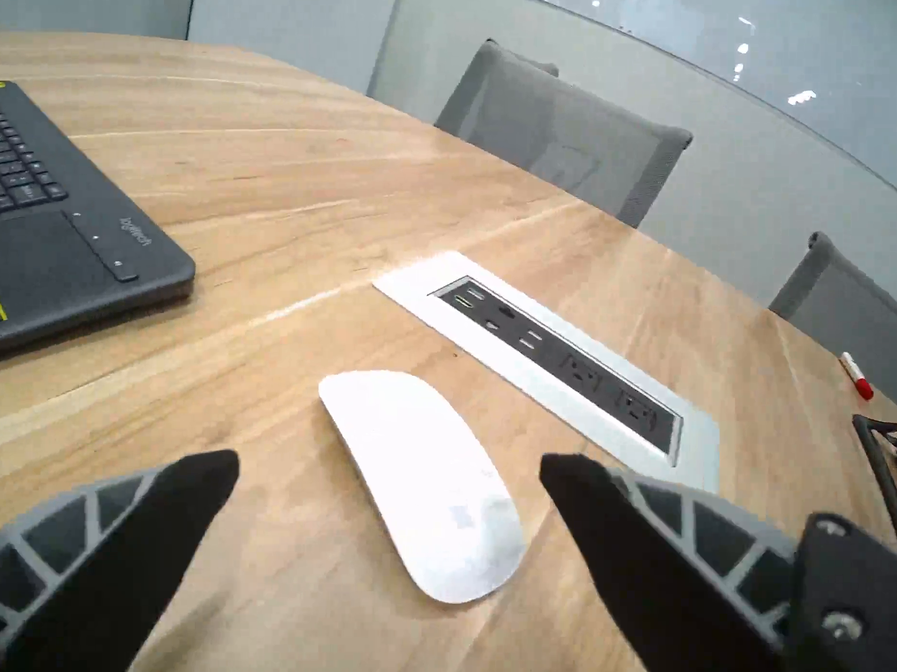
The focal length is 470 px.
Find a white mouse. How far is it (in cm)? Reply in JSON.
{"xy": [440, 494], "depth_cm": 17.2}
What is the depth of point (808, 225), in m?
1.84
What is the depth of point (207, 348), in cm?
21.7
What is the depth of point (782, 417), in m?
0.37
